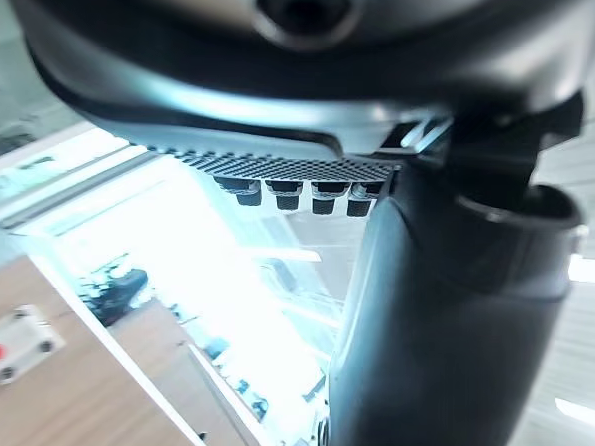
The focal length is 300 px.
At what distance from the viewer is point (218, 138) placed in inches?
2.23

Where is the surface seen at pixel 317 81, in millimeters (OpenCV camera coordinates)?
(3, -20, 43)

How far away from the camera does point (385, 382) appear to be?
56mm

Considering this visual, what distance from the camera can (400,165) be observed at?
6.2 centimetres

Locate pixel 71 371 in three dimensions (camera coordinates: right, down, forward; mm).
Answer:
(-133, 88, 176)

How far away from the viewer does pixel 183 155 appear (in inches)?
2.69

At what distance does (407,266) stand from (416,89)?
0.028m

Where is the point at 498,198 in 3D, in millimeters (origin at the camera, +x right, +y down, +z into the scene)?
(31, -4, 45)

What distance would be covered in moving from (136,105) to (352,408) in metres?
0.072

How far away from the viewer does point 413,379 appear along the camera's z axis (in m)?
0.053

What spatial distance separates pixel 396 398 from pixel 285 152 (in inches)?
2.12

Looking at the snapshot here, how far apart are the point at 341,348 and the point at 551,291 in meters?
0.044

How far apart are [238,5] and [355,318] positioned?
0.058 metres

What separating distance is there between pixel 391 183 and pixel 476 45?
0.091 feet

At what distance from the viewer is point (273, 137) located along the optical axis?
5.4 centimetres

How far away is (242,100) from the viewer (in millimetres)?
46

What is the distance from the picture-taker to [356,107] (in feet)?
0.144

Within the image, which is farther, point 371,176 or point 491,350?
point 371,176

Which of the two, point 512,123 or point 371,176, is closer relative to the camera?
point 512,123

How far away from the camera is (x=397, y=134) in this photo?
0.053m
